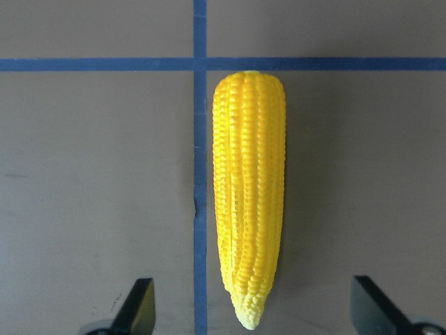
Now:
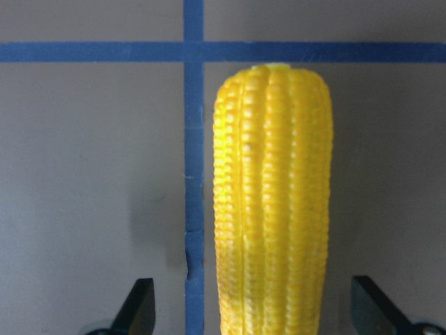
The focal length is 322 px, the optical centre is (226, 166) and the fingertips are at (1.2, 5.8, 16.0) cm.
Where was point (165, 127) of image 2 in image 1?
[181, 113]
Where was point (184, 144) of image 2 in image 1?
[193, 124]
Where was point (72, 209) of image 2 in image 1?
[118, 169]
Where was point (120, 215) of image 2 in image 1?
[150, 173]
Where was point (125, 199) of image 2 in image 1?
[153, 162]
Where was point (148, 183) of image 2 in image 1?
[169, 151]
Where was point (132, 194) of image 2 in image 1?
[158, 159]
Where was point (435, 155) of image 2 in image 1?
[359, 131]
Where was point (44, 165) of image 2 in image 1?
[100, 140]
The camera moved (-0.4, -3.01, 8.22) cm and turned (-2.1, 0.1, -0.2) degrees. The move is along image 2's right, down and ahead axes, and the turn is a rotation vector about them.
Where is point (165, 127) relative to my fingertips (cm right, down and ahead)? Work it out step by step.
In image 1: (181, 113)
Lens distortion: small
Corrected for the turn = (181, 113) rotated by (2.1, -0.1, 0.2) degrees = (180, 101)
Shift in y = 101 − 127 = -26 px
Pixels from centre = 101 − 166 = -65 px
Depth = (focal length × move down − pixels from centre × move ahead) / shift = (322 × (-3.01) − (-65) × 8.22) / (-26) = (-969.22 − (-534.3)) / (-26) = -434.92 / (-26) = 16.7 cm
Right of the camera = (x − centre x) × depth / focal length = (165 − 226) × 16.7 / 322 = -3.2 cm
Down from the camera = (y − centre y) × depth / focal length = (127 − 166) × 16.7 / 322 = -2.0 cm
From the fingertips = (right, down, depth) − fingertips = (-3.2, -2.0, 16.7) − (1.2, 5.8, 16.0) = (-4.4, -7.8, 0.7) cm
Between the fingers? no
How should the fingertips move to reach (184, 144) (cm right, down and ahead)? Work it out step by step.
In image 1: (193, 124)
Lens distortion: small
Corrected for the turn = (193, 124) rotated by (2.1, -0.1, 0.2) degrees = (192, 112)
Shift in y = 112 − 144 = -32 px
Pixels from centre = 112 − 166 = -54 px
Depth = (focal length × move down − pixels from centre × move ahead) / shift = (322 × (-3.01) − (-54) × 8.22) / (-32) = (-969.22 − (-443.88)) / (-32) = -525.34 / (-32) = 16.4 cm
Right of the camera = (x − centre x) × depth / focal length = (184 − 226) × 16.4 / 322 = -2.1 cm
Down from the camera = (y − centre y) × depth / focal length = (144 − 166) × 16.4 / 322 = -1.1 cm
From the fingertips = (right, down, depth) − fingertips = (-2.1, -1.1, 16.4) − (1.2, 5.8, 16.0) = (-3.3, -6.9, 0.4) cm
Between the fingers? no
